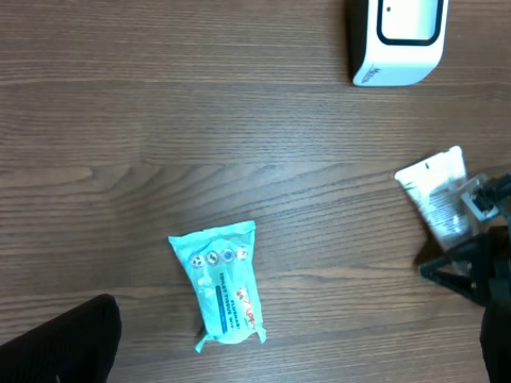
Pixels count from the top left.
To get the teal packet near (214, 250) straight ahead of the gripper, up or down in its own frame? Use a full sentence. For pointing at the teal packet near (214, 250), the required vertical shift in the gripper's own frame is down.
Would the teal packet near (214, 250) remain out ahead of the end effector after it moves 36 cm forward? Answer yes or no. No
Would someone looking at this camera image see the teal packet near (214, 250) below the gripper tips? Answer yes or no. No.
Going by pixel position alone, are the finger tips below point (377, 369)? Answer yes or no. No.
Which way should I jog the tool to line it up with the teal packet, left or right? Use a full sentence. With the gripper as reference, the teal packet sits to the left.
